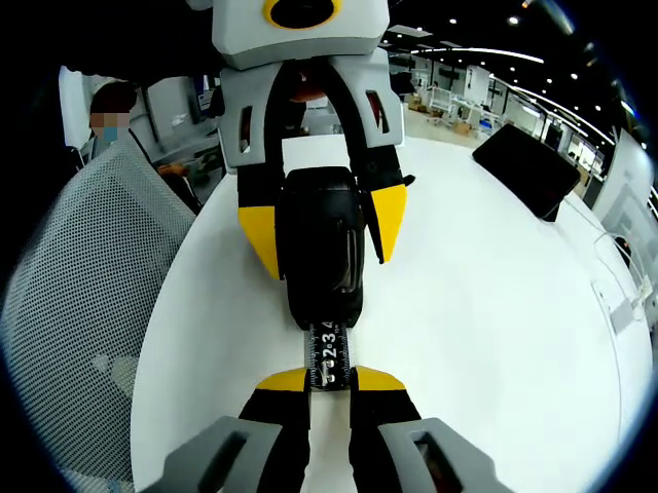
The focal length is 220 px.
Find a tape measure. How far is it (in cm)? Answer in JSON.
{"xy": [327, 365], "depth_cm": 11.5}
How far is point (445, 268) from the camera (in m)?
0.18
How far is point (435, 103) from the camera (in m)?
2.96
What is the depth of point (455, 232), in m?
0.21
